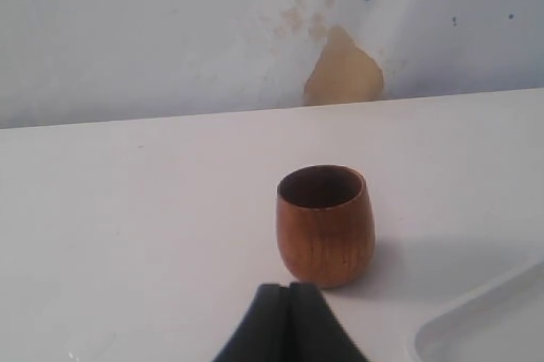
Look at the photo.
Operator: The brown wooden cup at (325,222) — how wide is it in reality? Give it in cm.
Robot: 7.2 cm.
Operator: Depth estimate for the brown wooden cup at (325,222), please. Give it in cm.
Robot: 35.9 cm.
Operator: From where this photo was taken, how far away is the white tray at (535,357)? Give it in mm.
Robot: 320 mm.
